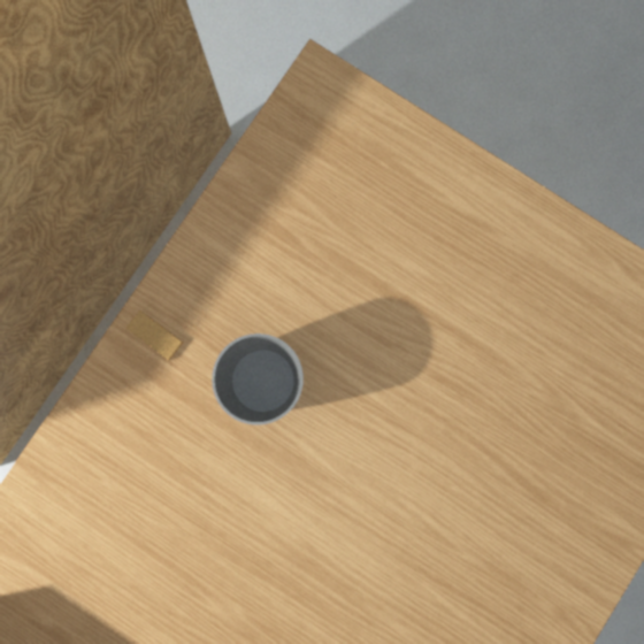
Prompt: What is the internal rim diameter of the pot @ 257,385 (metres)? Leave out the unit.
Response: 0.114

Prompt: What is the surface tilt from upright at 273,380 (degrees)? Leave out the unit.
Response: 90

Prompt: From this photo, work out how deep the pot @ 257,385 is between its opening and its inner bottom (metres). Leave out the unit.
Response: 0.096

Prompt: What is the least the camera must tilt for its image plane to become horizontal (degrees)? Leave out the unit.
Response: 6

